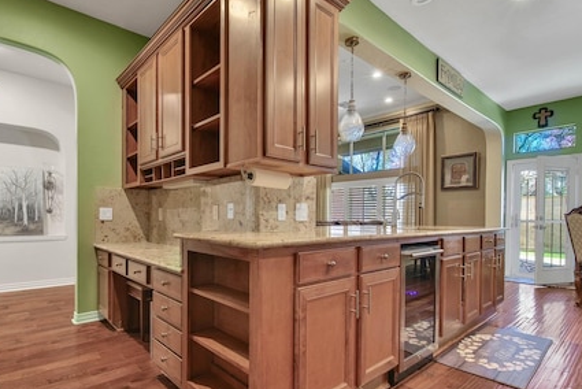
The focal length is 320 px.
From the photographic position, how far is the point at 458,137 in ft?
20.5

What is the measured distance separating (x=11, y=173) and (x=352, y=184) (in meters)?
6.11

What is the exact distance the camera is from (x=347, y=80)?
16.6 ft

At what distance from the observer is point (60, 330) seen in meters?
2.66

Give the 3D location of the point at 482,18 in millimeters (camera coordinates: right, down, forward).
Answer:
(1790, -1676, 3585)

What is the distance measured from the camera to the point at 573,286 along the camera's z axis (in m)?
5.68

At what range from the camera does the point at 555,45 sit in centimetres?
428

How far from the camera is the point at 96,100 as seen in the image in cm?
313

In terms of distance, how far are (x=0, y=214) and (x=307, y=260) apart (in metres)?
4.98

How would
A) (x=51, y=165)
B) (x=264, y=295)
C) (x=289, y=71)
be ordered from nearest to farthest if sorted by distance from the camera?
(x=264, y=295), (x=289, y=71), (x=51, y=165)

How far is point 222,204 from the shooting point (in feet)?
7.92

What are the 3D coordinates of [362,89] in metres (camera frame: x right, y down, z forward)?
(1.04, -1.62, 5.47)

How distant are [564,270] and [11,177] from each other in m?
8.69

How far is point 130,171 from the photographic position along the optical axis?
3280mm

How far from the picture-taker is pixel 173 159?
98.2 inches

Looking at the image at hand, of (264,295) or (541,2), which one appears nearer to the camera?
(264,295)

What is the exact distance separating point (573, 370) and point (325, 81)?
8.83 ft

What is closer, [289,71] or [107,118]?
[289,71]

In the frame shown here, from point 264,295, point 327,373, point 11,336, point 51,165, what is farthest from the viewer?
point 51,165

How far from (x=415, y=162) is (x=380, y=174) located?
0.67 m

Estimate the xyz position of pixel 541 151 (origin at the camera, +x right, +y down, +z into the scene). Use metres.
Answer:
(4.10, -0.67, 6.22)

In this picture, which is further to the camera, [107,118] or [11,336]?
[107,118]

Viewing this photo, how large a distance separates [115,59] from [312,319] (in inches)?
132
